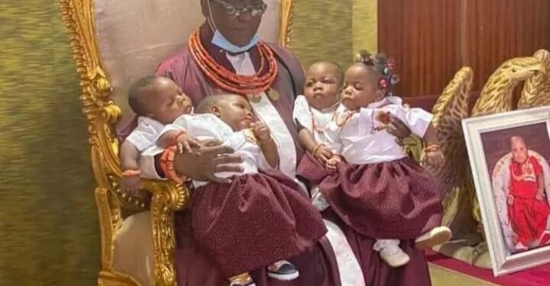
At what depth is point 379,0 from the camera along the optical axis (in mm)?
3318

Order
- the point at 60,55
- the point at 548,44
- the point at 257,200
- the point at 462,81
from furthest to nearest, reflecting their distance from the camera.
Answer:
the point at 548,44
the point at 462,81
the point at 60,55
the point at 257,200

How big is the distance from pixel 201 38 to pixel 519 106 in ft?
4.84

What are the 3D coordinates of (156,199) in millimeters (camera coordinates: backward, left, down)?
(-2146, 291, 140)

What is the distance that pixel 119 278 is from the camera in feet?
7.94

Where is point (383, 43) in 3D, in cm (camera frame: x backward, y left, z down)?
(-336, -42, -39)

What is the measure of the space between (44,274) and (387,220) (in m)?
1.11

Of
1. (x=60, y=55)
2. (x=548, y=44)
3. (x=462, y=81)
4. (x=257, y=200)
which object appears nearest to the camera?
(x=257, y=200)

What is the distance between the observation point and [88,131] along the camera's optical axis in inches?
96.5

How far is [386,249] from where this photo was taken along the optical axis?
2.37 metres

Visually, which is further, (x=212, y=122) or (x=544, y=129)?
(x=544, y=129)

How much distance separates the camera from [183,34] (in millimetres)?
2557

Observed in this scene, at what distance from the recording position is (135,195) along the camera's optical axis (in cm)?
240

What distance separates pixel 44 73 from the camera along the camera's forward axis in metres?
2.65

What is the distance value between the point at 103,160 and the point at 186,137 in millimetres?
380

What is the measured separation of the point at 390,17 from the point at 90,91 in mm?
1422

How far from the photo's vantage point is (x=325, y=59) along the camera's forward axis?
3.19 m

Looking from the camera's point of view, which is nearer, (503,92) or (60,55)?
(60,55)

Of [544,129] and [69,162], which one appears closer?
[69,162]

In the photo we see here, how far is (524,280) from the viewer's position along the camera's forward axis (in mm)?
2947

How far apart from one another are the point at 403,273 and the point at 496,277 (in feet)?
2.37

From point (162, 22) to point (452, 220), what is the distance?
1.37 m

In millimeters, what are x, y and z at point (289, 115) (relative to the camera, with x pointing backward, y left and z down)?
(-2521, -43, -80)
